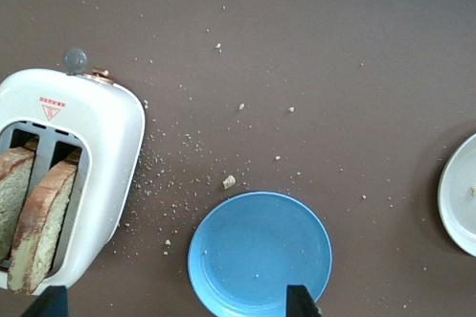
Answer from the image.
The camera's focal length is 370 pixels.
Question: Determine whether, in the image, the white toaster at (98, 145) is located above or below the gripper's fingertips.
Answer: above

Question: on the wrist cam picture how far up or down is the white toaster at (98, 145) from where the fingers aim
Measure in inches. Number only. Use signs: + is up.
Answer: +2.1

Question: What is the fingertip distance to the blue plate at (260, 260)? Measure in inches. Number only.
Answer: 15.1

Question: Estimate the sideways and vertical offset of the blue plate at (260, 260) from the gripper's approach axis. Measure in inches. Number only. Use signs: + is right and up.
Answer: +3.6, -4.8

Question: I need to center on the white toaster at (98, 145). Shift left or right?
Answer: left

